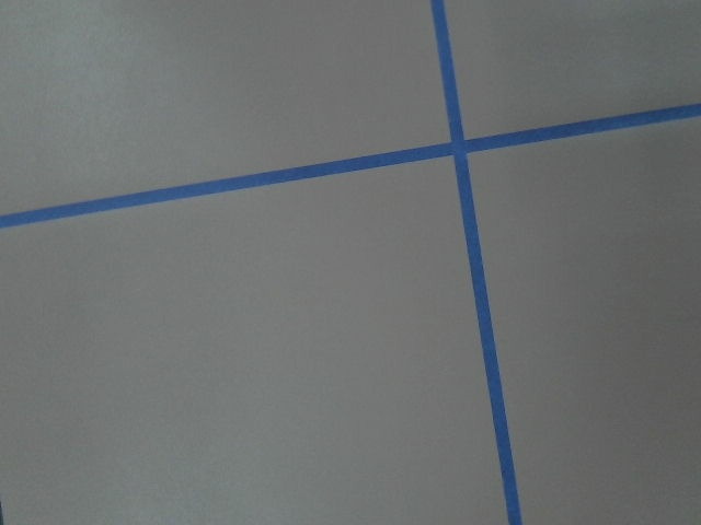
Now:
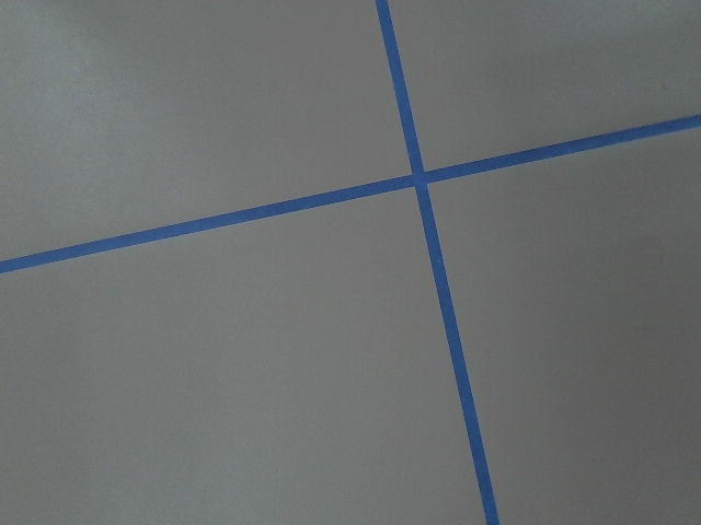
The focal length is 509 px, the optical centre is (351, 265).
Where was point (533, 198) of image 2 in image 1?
[579, 175]
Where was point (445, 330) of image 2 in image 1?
[476, 310]
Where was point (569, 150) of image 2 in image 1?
[620, 125]
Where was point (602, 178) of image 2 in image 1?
[654, 157]
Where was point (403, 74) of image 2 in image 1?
[447, 34]
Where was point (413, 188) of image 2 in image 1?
[451, 157]
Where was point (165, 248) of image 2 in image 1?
[184, 208]
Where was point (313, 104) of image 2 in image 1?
[349, 61]
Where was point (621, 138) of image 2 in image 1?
[677, 115]
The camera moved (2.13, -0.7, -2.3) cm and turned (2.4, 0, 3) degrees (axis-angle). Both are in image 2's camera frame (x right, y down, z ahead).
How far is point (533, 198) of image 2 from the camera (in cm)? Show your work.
Same point in image 1: (579, 175)
Lens distortion: small
Without the rotation = (579, 175) rotated by (-2.4, 0, -3) degrees = (573, 185)
Disparity in x = 573 − 533 = 40 px
Pixels from centre = 573 − 351 = 222 px
Depth = (focal length × move right − pixels from centre × move ahead) ÷ disparity = (509 × 2.13 − 222 × (-2.3)) ÷ 40 = (1084.17 − (-510.6)) ÷ 40 = 1594.77 ÷ 40 = 39.9 cm
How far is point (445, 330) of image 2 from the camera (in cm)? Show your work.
Same point in image 1: (476, 310)
Lens distortion: small
Without the rotation = (476, 310) rotated by (-2.4, 0, -3) degrees = (479, 325)
Disparity in x = 479 − 445 = 34 px
Pixels from centre = 479 − 351 = 128 px
Depth = (focal length × move right − pixels from centre × move ahead) ÷ disparity = (509 × 2.13 − 128 × (-2.3)) ÷ 34 = (1084.17 − (-294.4)) ÷ 34 = 1378.57 ÷ 34 = 40.5 cm
